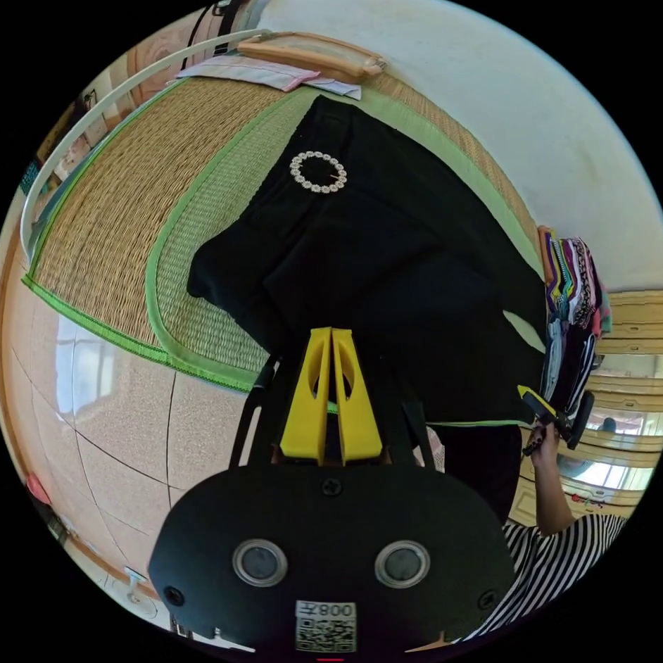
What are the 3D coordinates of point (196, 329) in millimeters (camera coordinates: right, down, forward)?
(-155, -3, 196)

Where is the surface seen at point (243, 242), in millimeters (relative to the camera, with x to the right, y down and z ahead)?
(-105, -107, 211)

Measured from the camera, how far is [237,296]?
0.669ft

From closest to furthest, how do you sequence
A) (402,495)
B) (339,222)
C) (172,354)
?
(402,495), (172,354), (339,222)

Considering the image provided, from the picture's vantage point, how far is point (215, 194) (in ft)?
0.66

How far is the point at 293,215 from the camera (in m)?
0.23

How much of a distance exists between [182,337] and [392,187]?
40.0 centimetres

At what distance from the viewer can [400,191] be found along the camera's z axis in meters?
0.30

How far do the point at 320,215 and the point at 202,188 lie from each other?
173 mm

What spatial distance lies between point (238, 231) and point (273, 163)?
13.4 centimetres

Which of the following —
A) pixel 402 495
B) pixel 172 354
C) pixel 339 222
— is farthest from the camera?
pixel 339 222

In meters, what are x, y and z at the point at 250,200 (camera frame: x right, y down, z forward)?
(-0.108, -0.176, 0.220)

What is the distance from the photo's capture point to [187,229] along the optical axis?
190 mm

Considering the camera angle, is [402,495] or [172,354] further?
[172,354]

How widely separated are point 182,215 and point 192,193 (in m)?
0.04

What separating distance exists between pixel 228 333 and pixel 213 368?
0.04m

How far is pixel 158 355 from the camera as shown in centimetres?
17.5

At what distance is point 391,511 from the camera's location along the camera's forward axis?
1.53 inches

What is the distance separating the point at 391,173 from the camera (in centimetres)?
29.6

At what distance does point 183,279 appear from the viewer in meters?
0.19

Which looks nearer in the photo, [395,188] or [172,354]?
[172,354]

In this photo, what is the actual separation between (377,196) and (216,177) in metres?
0.25
